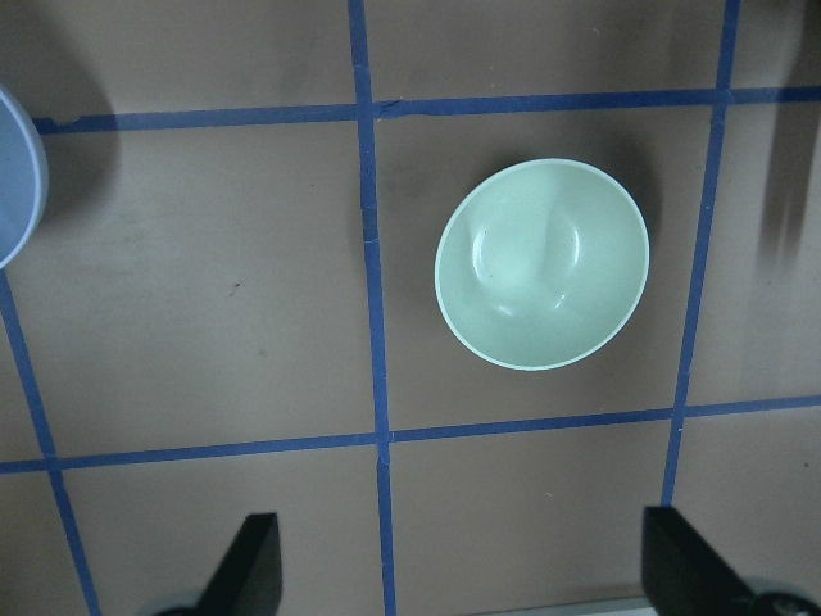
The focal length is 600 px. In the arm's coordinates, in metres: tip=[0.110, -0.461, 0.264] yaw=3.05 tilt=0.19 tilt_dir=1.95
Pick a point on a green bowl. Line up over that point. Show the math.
Green bowl: pixel (543, 256)
Spot straight below the gripper: (396, 284)
Gap right in the image ≈ 0.102 m
Gap up in the image ≈ 0.017 m
Image right, in the arm's axes = (cos(yaw), sin(yaw)) = (cos(3.05), sin(3.05)) = (-0.996, 0.091)
Image up, in the arm's axes = (-sin(yaw), cos(yaw)) = (-0.091, -0.996)
Move = gap right × image right + gap up × image up = 0.102 × (-0.996, 0.091) + 0.017 × (-0.091, -0.996) = (-0.103, -0.008) m
Target = tip + move = (0.110, -0.461) + (-0.103, -0.008) = (0.007, -0.469) m
Length of the move = √((-0.103)² + (-0.008)²) = 0.103 m
Lined up already (within 0.02 m)? 0.103 ≥ 0.02, so no
